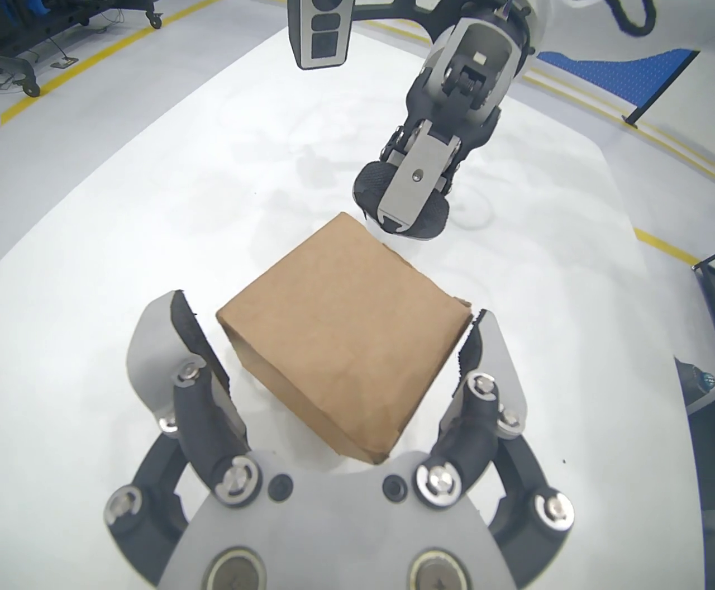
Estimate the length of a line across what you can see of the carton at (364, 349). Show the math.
Actual size ≈ 7.8 cm
Endpoints: (262, 274), (425, 394)
Apparent size = √((425 − 262)² + (394 − 274)²) = 202 px
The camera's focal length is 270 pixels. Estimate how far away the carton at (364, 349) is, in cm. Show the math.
Distance = focal length × actual size ÷ apparent size = 270 × 7.8 ÷ 202 = 10.4 cm
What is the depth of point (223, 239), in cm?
20.9
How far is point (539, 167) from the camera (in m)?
0.361
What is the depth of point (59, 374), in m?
0.144
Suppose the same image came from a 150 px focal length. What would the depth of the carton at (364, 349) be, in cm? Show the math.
Distance = focal length × actual size ÷ apparent size = 150 × 7.8 ÷ 202 = 5.8 cm
